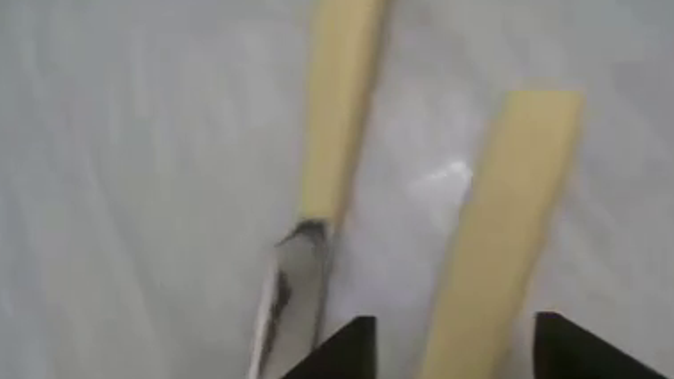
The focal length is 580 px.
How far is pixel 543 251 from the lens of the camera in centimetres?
14.0

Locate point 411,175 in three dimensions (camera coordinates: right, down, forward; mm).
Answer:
(20, -4, 150)

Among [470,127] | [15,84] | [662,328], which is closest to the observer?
[662,328]

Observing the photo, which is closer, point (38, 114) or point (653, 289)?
point (653, 289)

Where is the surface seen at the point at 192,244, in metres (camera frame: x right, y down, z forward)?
(-0.037, 0.015, 0.155)

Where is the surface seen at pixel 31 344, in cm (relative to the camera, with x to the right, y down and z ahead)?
(-7.9, 4.1, 15.5)

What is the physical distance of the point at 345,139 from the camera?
0.152 m

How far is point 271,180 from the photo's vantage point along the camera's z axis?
15.7 cm

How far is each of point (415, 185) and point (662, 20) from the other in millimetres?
81

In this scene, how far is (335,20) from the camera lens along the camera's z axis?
6.42 inches

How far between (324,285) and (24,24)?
0.390 feet

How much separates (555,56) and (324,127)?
0.065m

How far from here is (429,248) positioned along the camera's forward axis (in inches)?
5.69

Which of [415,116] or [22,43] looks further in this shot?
[22,43]

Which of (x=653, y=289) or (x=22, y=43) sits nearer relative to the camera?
(x=653, y=289)

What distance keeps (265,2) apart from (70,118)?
6.4 centimetres

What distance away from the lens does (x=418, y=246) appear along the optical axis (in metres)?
0.145

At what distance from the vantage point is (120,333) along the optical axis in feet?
0.498

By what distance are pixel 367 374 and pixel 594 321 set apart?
0.076m

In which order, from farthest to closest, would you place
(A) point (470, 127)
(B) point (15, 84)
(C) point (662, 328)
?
(B) point (15, 84) → (A) point (470, 127) → (C) point (662, 328)

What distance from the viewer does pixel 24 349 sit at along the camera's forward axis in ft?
0.509

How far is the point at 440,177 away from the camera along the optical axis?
0.149 meters

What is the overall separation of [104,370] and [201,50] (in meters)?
0.090
